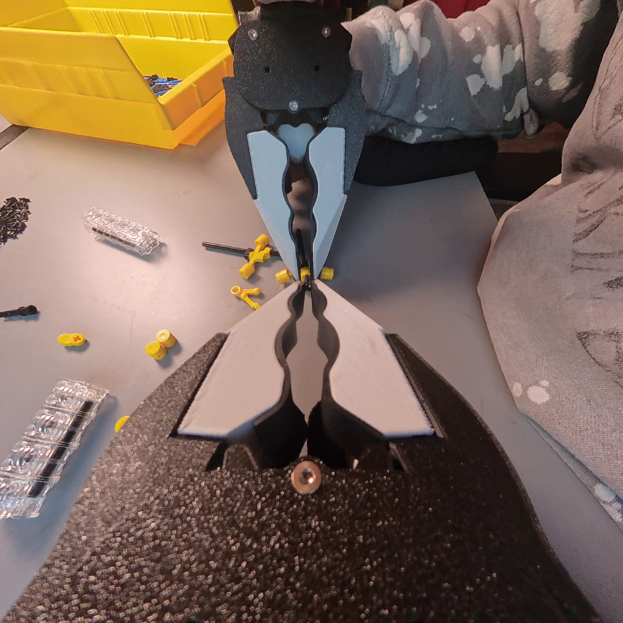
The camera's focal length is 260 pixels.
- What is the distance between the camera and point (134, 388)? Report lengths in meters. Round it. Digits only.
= 0.17
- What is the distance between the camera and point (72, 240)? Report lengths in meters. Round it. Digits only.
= 0.24
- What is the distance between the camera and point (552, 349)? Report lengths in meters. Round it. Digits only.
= 0.14
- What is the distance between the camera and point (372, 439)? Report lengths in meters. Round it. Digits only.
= 0.06
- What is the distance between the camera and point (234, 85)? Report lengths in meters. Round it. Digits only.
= 0.17
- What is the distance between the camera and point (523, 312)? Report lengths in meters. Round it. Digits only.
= 0.16
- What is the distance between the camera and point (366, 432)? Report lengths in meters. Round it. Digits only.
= 0.07
